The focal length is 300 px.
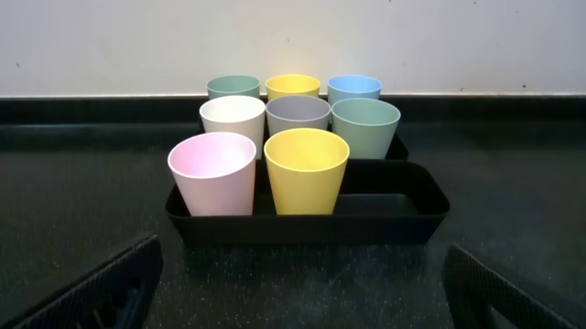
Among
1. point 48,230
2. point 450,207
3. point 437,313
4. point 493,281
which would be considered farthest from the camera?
point 48,230

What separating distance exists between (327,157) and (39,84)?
48.0 cm

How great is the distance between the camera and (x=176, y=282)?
24.8 centimetres

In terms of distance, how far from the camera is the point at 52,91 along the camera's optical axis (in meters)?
0.471

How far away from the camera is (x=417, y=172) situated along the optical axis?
12.36 inches

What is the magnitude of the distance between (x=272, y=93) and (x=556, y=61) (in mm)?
440

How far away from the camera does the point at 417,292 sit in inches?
9.46

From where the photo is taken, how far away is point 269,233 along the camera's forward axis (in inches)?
10.50

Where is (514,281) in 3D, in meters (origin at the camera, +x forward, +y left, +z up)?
(0.065, -0.051, -0.026)

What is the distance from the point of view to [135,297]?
9.1cm

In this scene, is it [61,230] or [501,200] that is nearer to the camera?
[61,230]

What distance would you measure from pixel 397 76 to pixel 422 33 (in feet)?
0.219

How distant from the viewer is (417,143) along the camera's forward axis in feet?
1.451

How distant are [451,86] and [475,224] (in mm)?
255

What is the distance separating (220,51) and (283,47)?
0.094 m

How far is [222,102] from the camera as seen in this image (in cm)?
35.5

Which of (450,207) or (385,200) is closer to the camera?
(450,207)

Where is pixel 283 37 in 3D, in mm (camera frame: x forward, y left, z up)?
(431, 5, 186)

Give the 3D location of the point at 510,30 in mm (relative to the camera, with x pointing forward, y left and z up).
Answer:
(427, -325, 196)

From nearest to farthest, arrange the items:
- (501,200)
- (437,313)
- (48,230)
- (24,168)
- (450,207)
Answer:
(437,313), (450,207), (48,230), (501,200), (24,168)

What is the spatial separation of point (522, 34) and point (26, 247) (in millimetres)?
668

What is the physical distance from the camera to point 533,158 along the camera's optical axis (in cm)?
41.2

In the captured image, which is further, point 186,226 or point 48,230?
point 48,230
